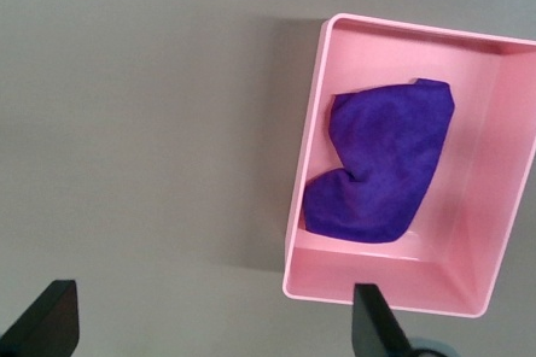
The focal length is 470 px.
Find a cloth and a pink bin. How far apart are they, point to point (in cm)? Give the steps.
Cloth: pixel (385, 158), depth ≈ 55.4 cm
Pink bin: pixel (522, 183), depth ≈ 49.7 cm
Offset in the image plane ≈ 13.3 cm
Depth offset = 55.4 − 49.7 = 5.7 cm
Total distance = √(offset in the image plane² + depth offset²) = √(13.3² + 5.7²) = 14.5 cm
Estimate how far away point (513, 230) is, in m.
0.625
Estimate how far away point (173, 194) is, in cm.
60.7
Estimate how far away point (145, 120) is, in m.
0.581
